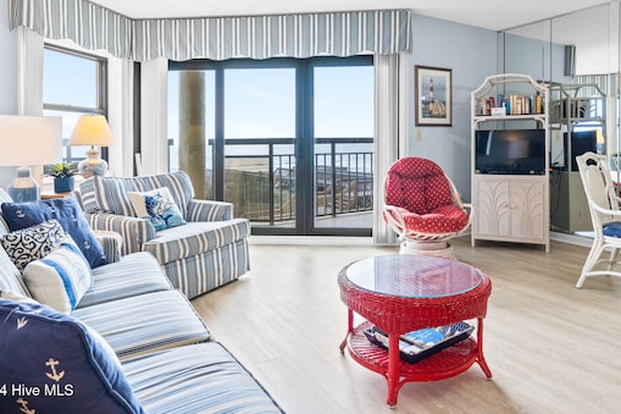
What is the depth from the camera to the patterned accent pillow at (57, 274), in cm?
175.7
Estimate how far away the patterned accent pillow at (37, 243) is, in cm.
195.2
